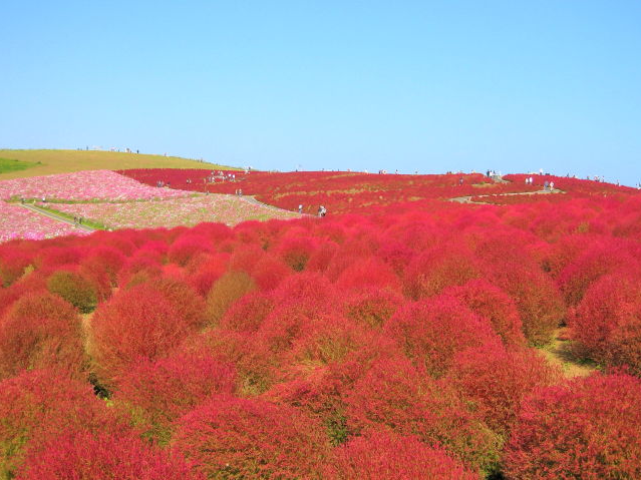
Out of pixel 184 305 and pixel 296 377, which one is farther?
pixel 184 305

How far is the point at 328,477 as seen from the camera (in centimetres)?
370

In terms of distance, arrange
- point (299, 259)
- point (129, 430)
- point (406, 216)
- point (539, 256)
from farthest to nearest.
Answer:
point (406, 216)
point (299, 259)
point (539, 256)
point (129, 430)

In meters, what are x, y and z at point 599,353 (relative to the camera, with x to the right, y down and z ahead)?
(3.78, 1.54, 6.63)

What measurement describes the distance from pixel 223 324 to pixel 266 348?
142 centimetres

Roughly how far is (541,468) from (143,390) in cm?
377

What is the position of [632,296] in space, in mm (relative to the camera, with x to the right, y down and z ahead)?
(4338, 781, 6795)

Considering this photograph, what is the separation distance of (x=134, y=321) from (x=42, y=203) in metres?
35.2

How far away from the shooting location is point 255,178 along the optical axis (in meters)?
61.1

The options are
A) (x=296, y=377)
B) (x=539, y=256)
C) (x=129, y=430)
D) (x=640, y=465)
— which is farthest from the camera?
(x=539, y=256)

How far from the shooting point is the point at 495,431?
4507mm

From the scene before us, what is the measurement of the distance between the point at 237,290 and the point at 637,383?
261 inches

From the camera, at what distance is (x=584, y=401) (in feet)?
12.4

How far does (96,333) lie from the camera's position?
22.8ft

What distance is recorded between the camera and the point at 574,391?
13.2 ft

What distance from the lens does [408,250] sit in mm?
11548

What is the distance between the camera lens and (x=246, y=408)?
4123 millimetres

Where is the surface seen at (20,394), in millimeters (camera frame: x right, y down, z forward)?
(-3094, 1594, 5060)

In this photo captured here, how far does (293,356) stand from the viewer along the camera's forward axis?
5.71 metres

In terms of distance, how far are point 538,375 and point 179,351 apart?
4.02 meters

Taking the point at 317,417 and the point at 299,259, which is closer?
the point at 317,417

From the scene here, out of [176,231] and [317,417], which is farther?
[176,231]

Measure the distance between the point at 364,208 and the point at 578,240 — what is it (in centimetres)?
2242
